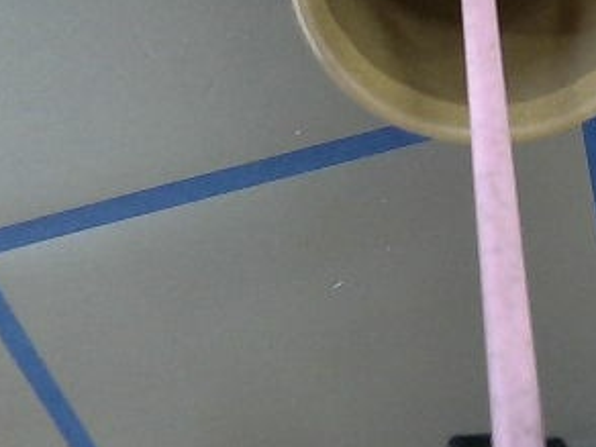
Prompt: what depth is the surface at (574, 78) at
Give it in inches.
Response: ~7.8 in

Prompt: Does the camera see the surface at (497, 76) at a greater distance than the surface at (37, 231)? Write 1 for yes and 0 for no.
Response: 0

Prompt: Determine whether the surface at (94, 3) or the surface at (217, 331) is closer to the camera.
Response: The surface at (94, 3)

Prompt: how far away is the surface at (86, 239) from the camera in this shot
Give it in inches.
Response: ~14.4 in

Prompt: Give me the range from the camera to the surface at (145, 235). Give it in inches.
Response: ~14.4 in

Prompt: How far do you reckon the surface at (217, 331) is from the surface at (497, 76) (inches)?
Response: ~9.6 in

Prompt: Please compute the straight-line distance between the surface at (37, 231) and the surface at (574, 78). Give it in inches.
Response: ~9.0 in

